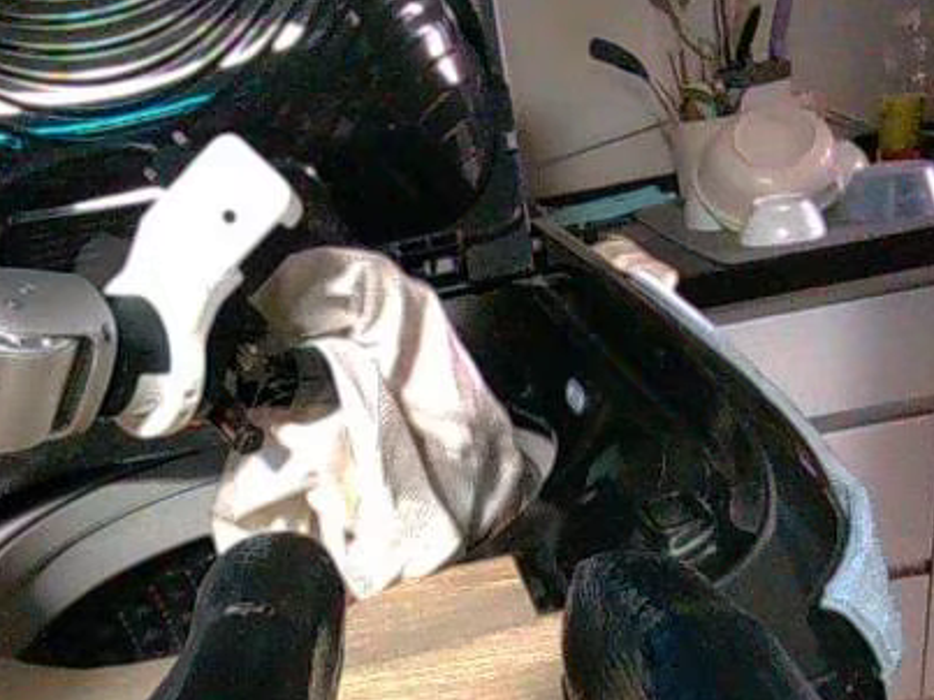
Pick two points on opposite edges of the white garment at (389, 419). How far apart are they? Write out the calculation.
Actual size ≈ 15.1 cm
Edges: (355, 593), (416, 282)
Size in the image = √((416 - 355)² + (593 - 282)²) = 317 px
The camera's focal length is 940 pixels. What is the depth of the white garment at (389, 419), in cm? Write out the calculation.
Distance from the camera = focal length · actual size / size in the image = 940 · 15.1 / 317 = 44.8 cm
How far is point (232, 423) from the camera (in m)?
0.389
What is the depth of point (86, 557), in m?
0.615
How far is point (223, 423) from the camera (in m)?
0.389
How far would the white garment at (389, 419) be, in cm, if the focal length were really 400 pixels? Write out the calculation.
Distance from the camera = focal length · actual size / size in the image = 400 · 15.1 / 317 = 19.1 cm
